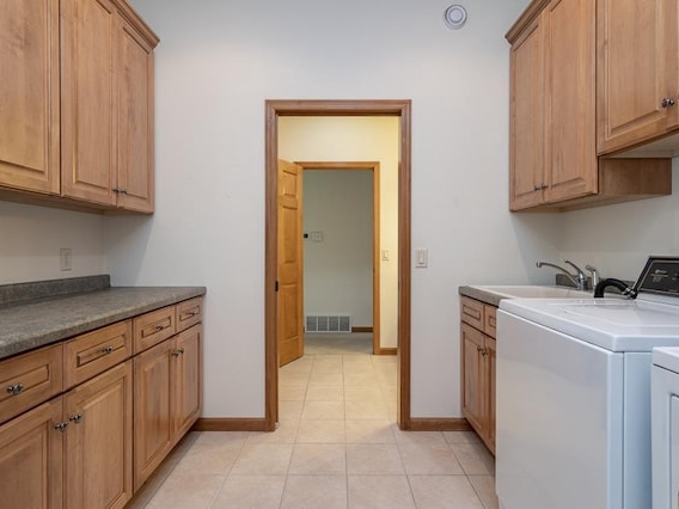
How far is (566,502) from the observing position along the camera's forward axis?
1044 millimetres

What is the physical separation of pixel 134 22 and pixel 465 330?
2.53m

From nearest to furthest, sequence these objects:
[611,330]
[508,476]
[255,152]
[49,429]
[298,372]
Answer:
[611,330], [49,429], [508,476], [255,152], [298,372]

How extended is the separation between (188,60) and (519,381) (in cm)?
248

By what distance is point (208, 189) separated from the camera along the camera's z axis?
7.92 feet

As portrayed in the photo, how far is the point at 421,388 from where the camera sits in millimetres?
2435

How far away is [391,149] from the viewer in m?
4.04

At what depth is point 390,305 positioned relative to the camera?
4.19 metres

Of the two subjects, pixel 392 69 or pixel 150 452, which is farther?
pixel 392 69

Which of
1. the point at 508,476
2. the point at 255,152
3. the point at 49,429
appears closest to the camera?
the point at 49,429

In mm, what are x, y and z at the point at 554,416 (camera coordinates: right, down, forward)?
(606, 457, 1113)

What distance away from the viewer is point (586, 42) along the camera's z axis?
1.72 meters

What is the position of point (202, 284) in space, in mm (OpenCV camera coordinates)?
(-844, 188, 2419)

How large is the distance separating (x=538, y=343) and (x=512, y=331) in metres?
0.20

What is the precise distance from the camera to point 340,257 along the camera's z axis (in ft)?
17.8

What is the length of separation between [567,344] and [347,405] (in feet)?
6.53

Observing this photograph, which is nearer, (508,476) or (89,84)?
(508,476)

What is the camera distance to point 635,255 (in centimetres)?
188

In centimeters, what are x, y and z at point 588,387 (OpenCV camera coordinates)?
(60, 32, 96)

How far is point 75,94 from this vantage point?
1676 mm

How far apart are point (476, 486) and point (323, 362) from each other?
2203 millimetres

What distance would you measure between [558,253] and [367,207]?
322cm

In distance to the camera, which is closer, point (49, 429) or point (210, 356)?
point (49, 429)
